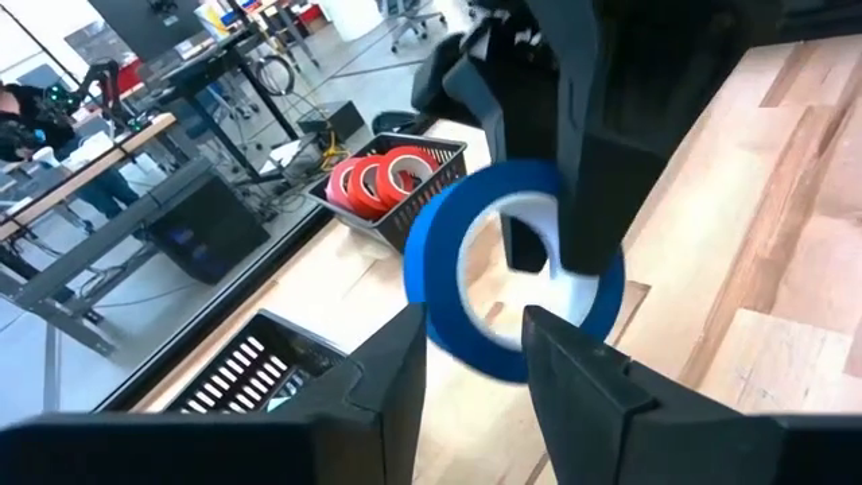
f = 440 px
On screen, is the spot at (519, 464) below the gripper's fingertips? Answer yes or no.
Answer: Yes
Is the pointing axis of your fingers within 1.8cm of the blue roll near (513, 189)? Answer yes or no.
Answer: No
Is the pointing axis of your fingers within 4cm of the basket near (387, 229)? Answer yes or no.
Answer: No
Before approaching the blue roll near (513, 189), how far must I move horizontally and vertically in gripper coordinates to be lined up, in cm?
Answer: right 1.1, up 3.0
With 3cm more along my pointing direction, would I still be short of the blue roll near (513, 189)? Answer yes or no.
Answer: No
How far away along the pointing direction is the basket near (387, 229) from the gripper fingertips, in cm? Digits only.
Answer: 24.3
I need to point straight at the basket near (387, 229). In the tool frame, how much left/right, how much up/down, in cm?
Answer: left 5.0, down 5.4
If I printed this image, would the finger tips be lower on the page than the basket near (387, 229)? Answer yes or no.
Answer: Yes
